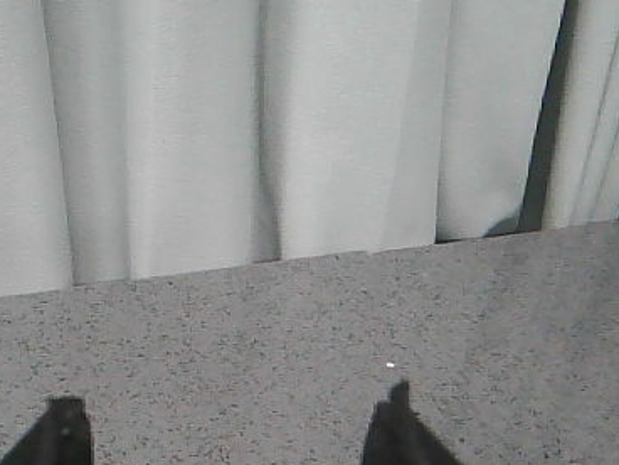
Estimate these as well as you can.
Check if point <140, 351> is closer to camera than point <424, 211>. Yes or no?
yes
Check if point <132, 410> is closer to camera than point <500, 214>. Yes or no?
yes
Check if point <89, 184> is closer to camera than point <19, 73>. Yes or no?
no
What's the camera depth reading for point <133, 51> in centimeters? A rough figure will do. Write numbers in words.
forty-eight centimetres
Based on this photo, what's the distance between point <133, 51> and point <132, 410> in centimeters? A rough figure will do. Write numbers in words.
twenty-one centimetres
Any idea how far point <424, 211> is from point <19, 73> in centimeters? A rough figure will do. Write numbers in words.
thirty-three centimetres
